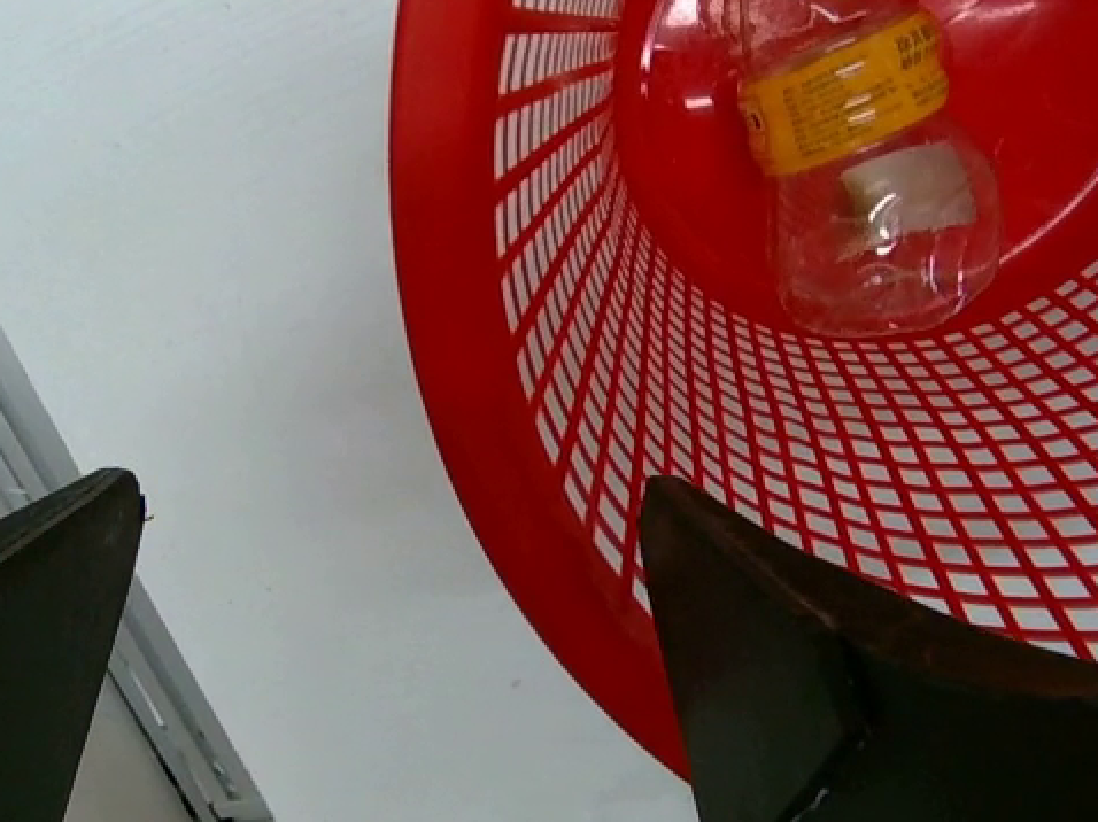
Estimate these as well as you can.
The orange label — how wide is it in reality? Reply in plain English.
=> About 2.9 centimetres, judging by the image.
